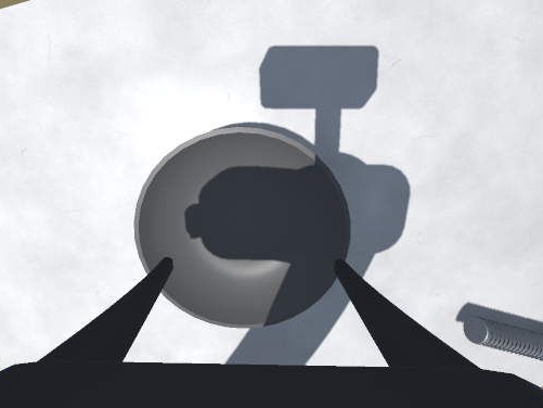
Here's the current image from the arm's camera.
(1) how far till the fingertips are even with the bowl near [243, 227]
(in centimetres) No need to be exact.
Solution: Around 4 centimetres to go.
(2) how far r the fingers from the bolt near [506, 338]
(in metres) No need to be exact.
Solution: Distance is 0.19 metres.
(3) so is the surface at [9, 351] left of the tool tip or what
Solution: Yes.
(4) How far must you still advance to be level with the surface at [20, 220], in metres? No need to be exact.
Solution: About 0.05 metres.
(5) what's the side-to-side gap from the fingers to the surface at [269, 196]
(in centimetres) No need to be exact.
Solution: About 1 centimetre to the right, I think.
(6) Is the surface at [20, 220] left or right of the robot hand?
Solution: Should be left.
